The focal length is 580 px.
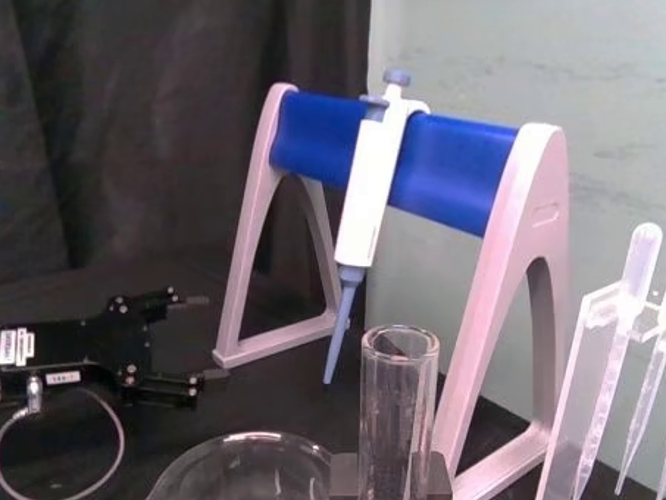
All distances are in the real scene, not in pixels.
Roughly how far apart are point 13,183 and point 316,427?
0.50 metres

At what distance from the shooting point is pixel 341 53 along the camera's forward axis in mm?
897

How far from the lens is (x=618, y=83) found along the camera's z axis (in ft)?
2.25

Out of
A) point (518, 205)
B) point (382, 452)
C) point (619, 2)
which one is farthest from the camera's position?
point (619, 2)

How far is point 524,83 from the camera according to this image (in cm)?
78.0

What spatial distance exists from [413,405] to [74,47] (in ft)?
2.46

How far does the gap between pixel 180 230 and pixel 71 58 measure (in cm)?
27.7

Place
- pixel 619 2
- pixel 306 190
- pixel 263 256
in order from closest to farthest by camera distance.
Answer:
pixel 306 190
pixel 619 2
pixel 263 256

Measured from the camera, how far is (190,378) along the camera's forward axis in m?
0.42

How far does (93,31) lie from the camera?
746 mm

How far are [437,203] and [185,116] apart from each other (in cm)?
55.0

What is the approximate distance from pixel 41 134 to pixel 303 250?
466mm

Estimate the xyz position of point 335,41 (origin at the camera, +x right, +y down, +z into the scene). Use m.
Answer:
(0.005, -0.310, 0.888)

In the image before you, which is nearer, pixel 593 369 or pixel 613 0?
pixel 593 369

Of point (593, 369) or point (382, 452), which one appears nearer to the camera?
point (382, 452)

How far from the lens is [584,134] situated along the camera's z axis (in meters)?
0.73

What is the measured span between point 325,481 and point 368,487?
0.592 ft

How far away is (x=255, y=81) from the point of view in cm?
87.5

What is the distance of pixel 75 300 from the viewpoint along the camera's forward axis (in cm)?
71.7

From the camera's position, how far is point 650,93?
66.2 centimetres

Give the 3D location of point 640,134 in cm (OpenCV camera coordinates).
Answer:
(36.1, -13.5, 68.0)

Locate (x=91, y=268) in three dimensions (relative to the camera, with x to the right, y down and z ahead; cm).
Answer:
(-33.4, 2.6, 80.6)
